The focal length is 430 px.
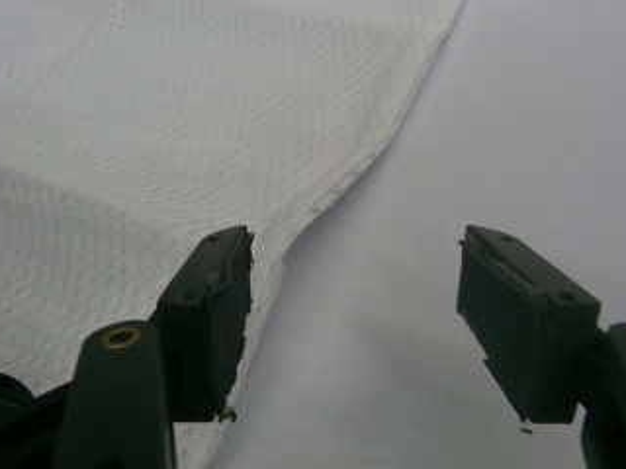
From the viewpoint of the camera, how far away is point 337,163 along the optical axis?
0.178 metres

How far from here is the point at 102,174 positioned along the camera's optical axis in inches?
7.32

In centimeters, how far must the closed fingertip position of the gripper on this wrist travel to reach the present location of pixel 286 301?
5.0

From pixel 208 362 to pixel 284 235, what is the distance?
93 mm

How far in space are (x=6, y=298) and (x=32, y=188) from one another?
48mm

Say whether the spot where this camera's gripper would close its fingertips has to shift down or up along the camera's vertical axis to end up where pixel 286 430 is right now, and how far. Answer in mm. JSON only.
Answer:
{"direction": "down", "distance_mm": 54}

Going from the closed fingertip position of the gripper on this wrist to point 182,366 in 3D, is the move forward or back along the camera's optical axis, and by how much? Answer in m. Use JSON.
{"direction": "back", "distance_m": 0.042}

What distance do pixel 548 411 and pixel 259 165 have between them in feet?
0.464

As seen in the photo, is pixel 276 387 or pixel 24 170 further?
pixel 24 170

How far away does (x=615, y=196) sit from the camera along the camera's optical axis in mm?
160

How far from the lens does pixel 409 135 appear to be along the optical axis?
185 mm

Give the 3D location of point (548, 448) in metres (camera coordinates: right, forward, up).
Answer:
(0.068, 0.121, -0.062)

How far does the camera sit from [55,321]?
14.8 cm

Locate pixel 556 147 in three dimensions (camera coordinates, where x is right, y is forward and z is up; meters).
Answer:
(0.101, 0.174, 0.036)

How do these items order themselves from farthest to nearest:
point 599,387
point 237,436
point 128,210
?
1. point 128,210
2. point 237,436
3. point 599,387

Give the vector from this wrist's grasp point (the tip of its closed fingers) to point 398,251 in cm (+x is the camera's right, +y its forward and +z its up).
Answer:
(2.1, 4.6, 0.0)

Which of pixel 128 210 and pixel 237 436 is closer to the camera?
pixel 237 436

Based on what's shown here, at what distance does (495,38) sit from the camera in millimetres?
208

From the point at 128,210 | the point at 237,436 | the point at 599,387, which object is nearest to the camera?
the point at 599,387

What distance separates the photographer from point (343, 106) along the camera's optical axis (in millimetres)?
196

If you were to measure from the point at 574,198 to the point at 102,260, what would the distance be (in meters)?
0.182

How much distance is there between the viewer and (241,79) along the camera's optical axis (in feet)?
0.699

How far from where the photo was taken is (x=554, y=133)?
177 millimetres

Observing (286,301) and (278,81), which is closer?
(286,301)

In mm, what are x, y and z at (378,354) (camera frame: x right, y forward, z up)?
(22, 140, -40)

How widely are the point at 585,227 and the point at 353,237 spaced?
0.086 m
